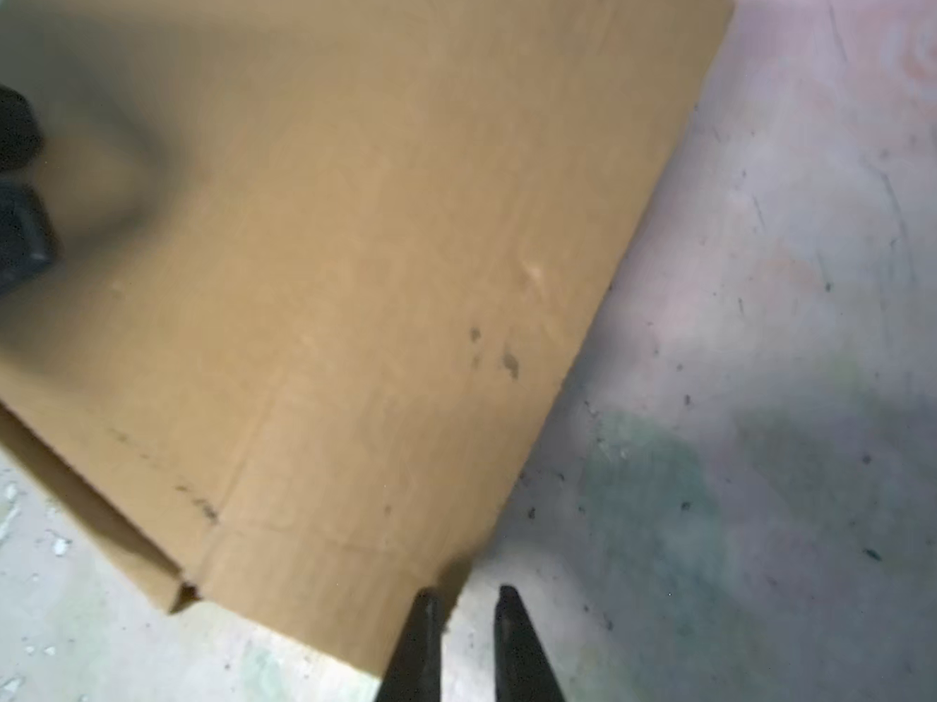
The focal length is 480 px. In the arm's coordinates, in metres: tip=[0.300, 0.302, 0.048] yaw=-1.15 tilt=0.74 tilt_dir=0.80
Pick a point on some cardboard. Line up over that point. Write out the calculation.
Cardboard: pixel (363, 104)
Spot straight below the gripper: (499, 573)
Error right in the picture ~ -0.015 m
Error up in the picture ~ 0.099 m
Picture right, in the arm's axes = (cos(yaw), sin(yaw)) = (cos(-1.15), sin(-1.15)) = (0.408, -0.913)
Picture up, in the arm's axes = (-sin(yaw), cos(yaw)) = (0.913, 0.408)
Move = error right * picture right + error up * picture up = -0.015 * (0.408, -0.913) + 0.099 * (0.913, 0.408) = (0.084, 0.054) m
Goal = tip + move = (0.300, 0.302) + (0.084, 0.054) = (0.384, 0.356) m
Distance to move = sqrt(0.084**2 + 0.054**2) = 0.100 m
Lined up before moving (within 0.02 m)? 0.100 >= 0.02, so no
